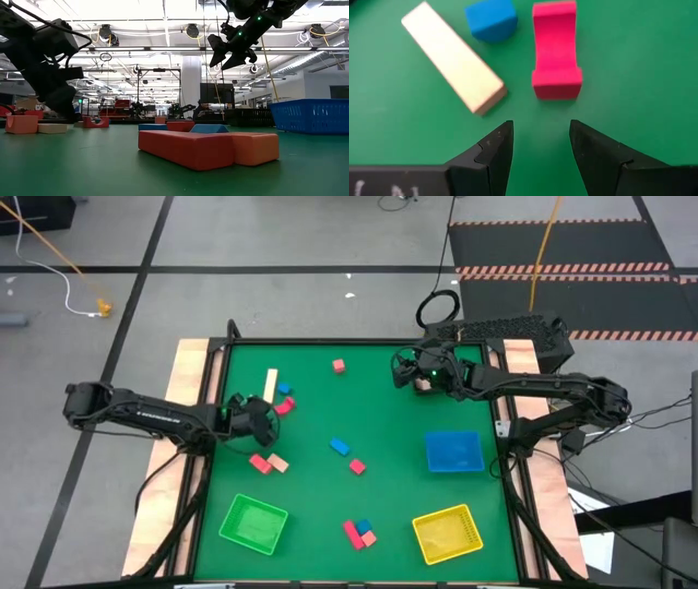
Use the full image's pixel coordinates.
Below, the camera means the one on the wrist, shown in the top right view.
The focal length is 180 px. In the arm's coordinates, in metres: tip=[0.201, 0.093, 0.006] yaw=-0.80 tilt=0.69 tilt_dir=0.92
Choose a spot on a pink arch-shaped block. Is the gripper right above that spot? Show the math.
Pink arch-shaped block: at (555, 54)
Going straight down, the gripper lands at: (542, 135)
Error right in the picture ≈ 0.012 m
Error up in the picture ≈ 0.050 m
Picture right, in the arm's axes = (cos(yaw), sin(yaw)) = (cos(-0.80), sin(-0.80)) = (0.697, -0.717)
Picture up, in the arm's axes = (-sin(yaw), cos(yaw)) = (0.717, 0.697)
Move = error right * picture right + error up * picture up = 0.012 * (0.697, -0.717) + 0.050 * (0.717, 0.697) = (0.044, 0.026) m
New position = tip + move = (0.201, 0.093) + (0.044, 0.026) = (0.245, 0.119) m
Distance to move = sqrt(0.044^2 + 0.026^2) = 0.051 m
Lined up (within 0.02 m)? 0.051 >= 0.02, so no
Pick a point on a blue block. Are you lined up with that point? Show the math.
Blue block: at (492, 19)
Going straight down, the gripper lands at: (542, 135)
Error right in the picture ≈ -0.036 m
Error up in the picture ≈ 0.089 m
Picture right, in the arm's axes = (cos(yaw), sin(yaw)) = (cos(-0.80), sin(-0.80)) = (0.697, -0.717)
Picture up, in the arm's axes = (-sin(yaw), cos(yaw)) = (0.717, 0.697)
Move = error right * picture right + error up * picture up = -0.036 * (0.697, -0.717) + 0.089 * (0.717, 0.697) = (0.039, 0.088) m
New position = tip + move = (0.201, 0.093) + (0.039, 0.088) = (0.240, 0.181) m
Distance to move = sqrt(0.039^2 + 0.088^2) = 0.096 m
Lined up (within 0.02 m)? 0.096 >= 0.02, so no
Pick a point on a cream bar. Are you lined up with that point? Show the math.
Cream bar: at (452, 57)
Going straight down, the gripper lands at: (542, 135)
Error right in the picture ≈ -0.069 m
Error up in the picture ≈ 0.061 m
Picture right, in the arm's axes = (cos(yaw), sin(yaw)) = (cos(-0.80), sin(-0.80)) = (0.697, -0.717)
Picture up, in the arm's axes = (-sin(yaw), cos(yaw)) = (0.717, 0.697)
Move = error right * picture right + error up * picture up = -0.069 * (0.697, -0.717) + 0.061 * (0.717, 0.697) = (-0.004, 0.092) m
New position = tip + move = (0.201, 0.093) + (-0.004, 0.092) = (0.197, 0.185) m
Distance to move = sqrt((-0.004)^2 + 0.092^2) = 0.092 m
Lined up (within 0.02 m)? 0.092 >= 0.02, so no
